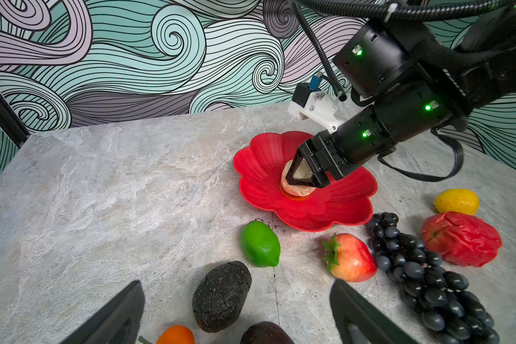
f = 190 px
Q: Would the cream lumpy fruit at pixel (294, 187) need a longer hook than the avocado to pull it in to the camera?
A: Yes.
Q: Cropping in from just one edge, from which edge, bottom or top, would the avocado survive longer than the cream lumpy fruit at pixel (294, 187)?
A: Top.
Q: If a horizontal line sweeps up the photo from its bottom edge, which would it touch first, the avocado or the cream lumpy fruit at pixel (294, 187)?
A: The avocado.
